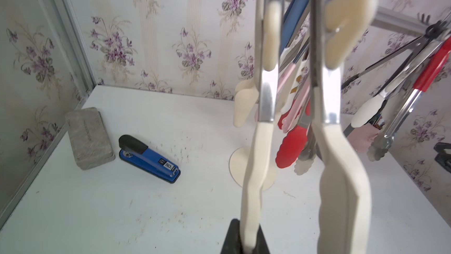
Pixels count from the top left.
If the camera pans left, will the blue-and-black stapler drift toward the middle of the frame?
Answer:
yes
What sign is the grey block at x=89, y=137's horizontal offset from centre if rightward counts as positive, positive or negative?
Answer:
negative
